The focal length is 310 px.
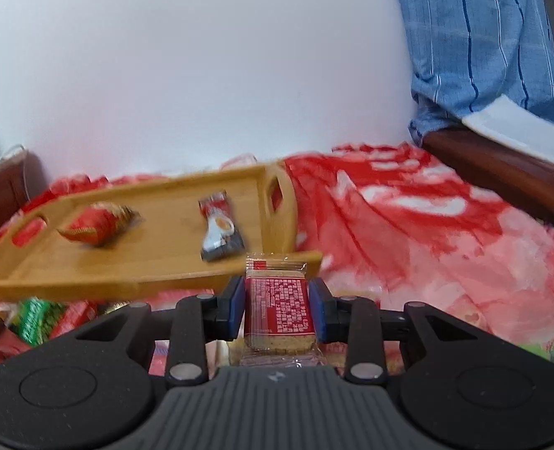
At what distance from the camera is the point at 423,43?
507 millimetres

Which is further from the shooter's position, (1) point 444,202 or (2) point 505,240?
(1) point 444,202

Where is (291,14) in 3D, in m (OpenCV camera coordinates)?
(0.031, -0.440, 0.541)

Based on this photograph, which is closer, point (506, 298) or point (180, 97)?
point (506, 298)

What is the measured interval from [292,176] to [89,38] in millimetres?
570

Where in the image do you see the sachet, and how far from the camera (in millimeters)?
(220, 229), 269 millimeters

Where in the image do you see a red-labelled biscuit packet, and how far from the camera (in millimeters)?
(277,306), 132 millimeters

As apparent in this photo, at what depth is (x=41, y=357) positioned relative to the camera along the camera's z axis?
2.01 inches

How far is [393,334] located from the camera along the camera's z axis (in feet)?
0.283

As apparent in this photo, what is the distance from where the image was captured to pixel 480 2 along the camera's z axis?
0.454m

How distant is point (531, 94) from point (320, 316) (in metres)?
0.829

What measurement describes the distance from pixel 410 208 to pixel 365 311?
0.276m

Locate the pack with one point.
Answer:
(96, 226)

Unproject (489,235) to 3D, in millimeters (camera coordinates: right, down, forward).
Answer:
(219, 13, 265)

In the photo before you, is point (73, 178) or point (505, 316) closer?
point (505, 316)

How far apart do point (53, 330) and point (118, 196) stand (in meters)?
0.292

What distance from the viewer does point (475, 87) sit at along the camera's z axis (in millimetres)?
523

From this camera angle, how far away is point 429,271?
8.82 inches

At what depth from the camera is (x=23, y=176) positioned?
0.562 metres

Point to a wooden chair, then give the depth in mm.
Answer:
(530, 177), 325 mm

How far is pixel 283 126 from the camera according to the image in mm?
654
